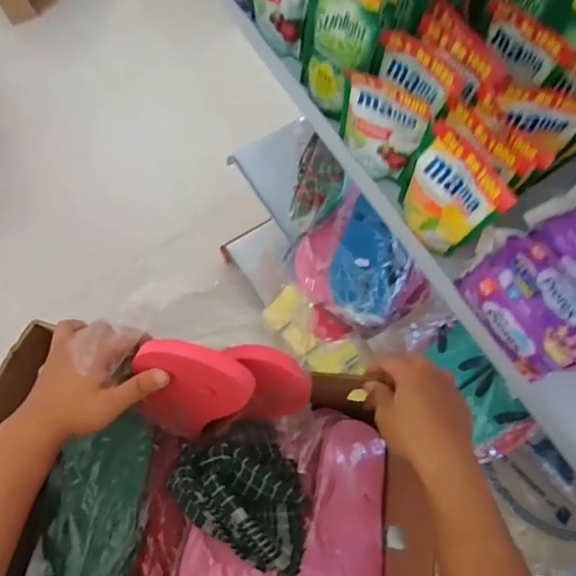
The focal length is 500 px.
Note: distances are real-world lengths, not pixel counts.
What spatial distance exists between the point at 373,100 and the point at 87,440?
468mm

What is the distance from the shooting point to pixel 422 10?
0.448 m

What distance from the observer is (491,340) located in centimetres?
44.0

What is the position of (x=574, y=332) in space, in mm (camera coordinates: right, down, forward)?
(221, 34, 384)

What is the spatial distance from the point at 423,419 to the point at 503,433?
0.308 m

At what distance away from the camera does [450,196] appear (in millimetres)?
434

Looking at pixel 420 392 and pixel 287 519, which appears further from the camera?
pixel 287 519

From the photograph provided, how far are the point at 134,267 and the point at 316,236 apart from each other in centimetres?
88.3

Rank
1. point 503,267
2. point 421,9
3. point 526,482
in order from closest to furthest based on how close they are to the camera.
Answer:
point 503,267
point 421,9
point 526,482

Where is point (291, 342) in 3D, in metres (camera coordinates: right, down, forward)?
(0.008, 0.118, 1.092)

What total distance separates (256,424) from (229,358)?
0.174 meters

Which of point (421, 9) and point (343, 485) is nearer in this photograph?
point (421, 9)

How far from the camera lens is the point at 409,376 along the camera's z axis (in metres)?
0.439

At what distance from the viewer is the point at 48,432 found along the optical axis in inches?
15.54

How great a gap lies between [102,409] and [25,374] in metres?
0.100

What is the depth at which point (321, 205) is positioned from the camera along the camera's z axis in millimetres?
837

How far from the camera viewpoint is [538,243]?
0.403m

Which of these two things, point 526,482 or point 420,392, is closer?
point 420,392

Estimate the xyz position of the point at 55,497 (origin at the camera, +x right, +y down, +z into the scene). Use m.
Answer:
(-0.249, 0.224, 0.533)

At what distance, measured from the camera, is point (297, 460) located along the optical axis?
551 mm

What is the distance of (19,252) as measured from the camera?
58.54 inches

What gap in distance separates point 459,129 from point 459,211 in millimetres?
71

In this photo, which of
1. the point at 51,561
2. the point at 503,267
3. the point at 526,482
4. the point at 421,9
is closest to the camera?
the point at 503,267
